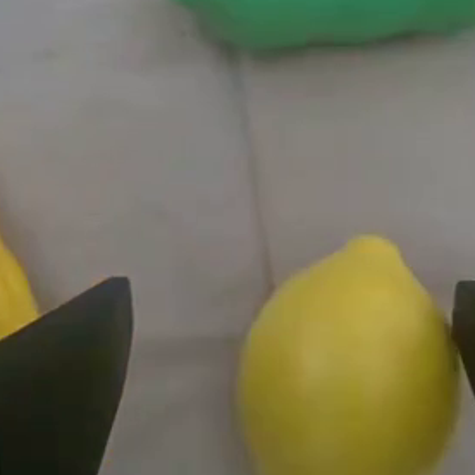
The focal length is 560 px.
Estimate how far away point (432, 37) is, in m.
0.154
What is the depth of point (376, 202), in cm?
14.3
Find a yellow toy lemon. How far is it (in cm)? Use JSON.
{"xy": [348, 358], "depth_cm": 9.9}
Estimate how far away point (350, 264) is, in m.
0.110
